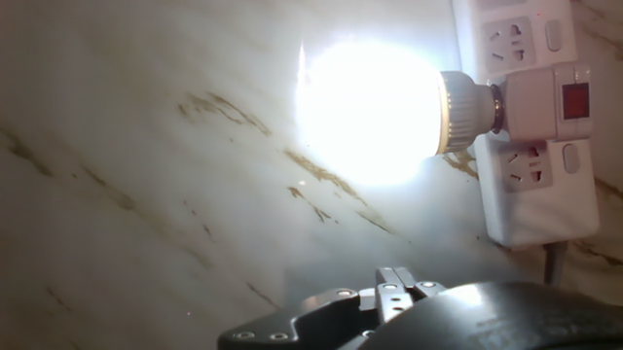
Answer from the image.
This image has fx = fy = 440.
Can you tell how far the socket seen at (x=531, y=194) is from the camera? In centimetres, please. Estimated at 30.8 centimetres.
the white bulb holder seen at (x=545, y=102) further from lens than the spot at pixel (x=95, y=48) no
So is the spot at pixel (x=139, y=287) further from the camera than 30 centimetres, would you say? yes
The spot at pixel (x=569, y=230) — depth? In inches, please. Its depth is about 12.2 inches.
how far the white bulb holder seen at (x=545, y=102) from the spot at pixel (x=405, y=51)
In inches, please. They're about 4.8 inches apart.
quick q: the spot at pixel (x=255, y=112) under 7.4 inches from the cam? no
